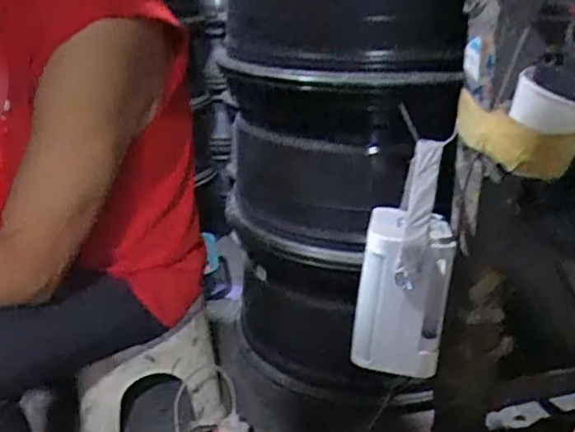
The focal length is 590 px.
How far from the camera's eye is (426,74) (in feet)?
2.600

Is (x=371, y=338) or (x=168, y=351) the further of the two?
(x=168, y=351)

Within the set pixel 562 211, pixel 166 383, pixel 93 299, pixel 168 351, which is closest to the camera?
pixel 93 299

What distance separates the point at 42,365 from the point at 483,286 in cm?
54.0

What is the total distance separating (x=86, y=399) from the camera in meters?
0.923

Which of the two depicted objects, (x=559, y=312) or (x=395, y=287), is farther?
(x=559, y=312)

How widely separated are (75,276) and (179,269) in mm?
180

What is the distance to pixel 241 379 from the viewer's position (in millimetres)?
1195

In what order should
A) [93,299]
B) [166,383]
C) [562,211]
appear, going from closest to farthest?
[93,299], [166,383], [562,211]

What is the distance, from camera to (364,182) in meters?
1.008

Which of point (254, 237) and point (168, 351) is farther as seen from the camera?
point (254, 237)

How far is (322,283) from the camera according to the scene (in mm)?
973

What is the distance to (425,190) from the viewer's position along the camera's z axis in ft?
2.229

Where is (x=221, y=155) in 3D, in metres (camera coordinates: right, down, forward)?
(-0.203, -0.185, 1.799)

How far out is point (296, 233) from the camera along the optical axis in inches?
37.06

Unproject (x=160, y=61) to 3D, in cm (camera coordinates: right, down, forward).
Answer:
(-18.0, -21.9, 83.4)

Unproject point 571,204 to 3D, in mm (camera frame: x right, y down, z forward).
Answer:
(626, -25, 1298)

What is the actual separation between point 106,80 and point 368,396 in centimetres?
72.5

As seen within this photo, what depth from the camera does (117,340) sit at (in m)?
0.795

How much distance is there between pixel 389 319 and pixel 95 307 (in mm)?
358

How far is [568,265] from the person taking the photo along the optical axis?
1.386m

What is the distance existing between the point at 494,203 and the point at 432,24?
0.827ft

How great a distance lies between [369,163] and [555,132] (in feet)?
1.383
